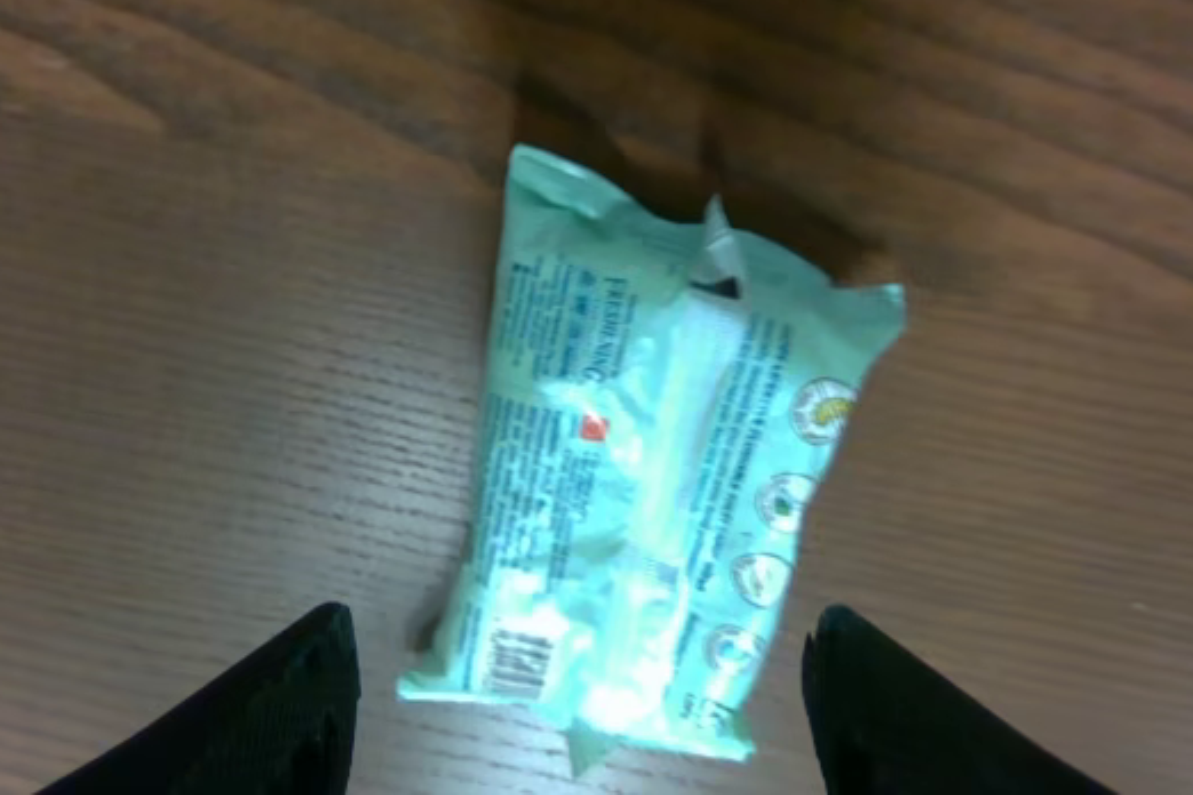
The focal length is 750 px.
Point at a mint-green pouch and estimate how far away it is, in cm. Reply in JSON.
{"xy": [684, 350], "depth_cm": 13.7}
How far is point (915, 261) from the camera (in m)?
0.163
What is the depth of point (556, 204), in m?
0.144
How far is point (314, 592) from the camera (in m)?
0.184
